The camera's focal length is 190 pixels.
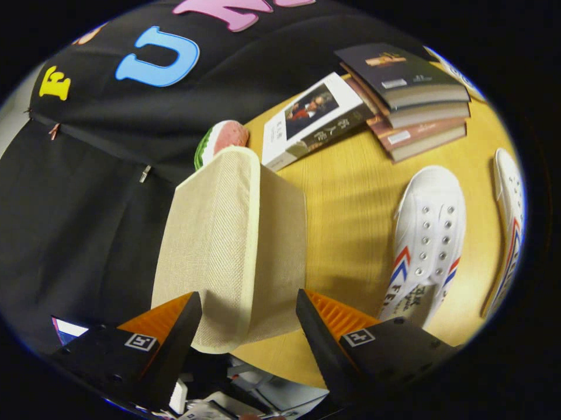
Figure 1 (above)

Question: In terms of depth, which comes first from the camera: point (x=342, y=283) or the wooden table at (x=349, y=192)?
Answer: Point (x=342, y=283)

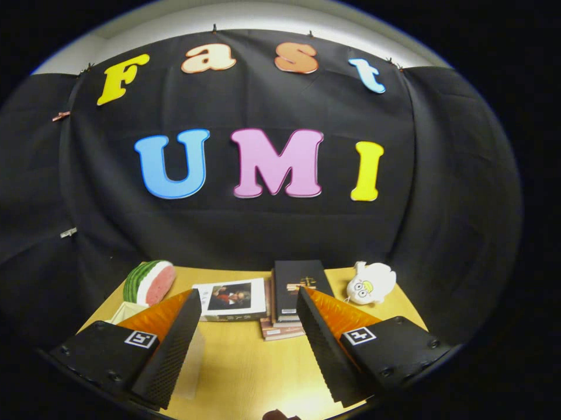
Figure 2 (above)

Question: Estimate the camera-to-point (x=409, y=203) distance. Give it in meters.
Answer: 0.884 m

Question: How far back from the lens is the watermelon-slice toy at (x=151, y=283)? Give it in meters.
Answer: 0.500 m

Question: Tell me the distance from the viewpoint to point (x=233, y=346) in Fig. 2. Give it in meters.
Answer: 0.403 m

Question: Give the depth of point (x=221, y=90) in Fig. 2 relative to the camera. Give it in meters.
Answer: 0.621 m

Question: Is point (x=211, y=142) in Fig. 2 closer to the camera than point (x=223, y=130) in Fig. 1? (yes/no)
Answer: No

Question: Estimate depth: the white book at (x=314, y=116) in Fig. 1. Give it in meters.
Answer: 0.330 m

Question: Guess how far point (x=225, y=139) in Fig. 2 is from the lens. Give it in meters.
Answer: 0.706 m

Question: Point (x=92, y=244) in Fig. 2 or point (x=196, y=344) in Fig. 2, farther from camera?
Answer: Point (x=92, y=244) in Fig. 2

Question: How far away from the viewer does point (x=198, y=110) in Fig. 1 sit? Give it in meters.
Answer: 0.678 m

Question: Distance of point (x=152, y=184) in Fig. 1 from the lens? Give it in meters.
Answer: 0.981 m

